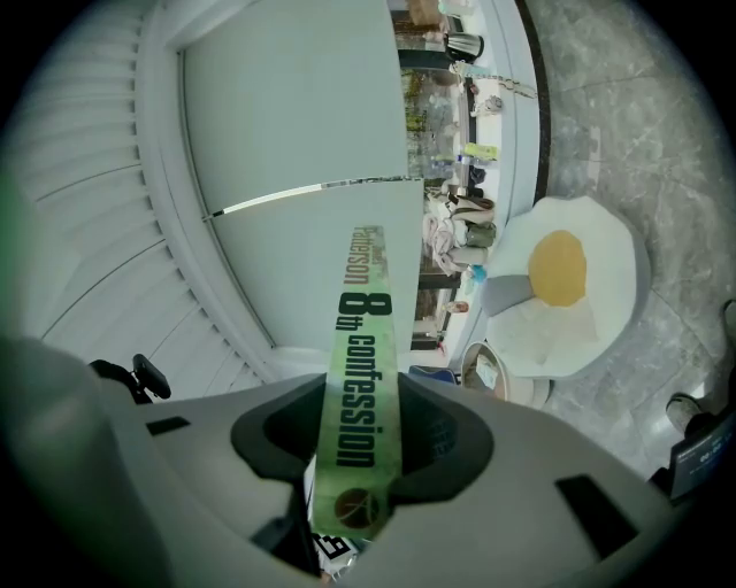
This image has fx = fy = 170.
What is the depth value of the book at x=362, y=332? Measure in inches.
Approximately 4.3 in
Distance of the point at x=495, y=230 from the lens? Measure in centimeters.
Approximately 32.1 cm
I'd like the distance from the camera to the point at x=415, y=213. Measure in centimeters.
Approximately 49.4 cm
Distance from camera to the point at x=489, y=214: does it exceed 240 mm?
Yep
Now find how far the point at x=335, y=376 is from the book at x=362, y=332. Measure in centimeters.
Approximately 3.2 cm
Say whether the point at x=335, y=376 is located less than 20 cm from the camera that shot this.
Yep
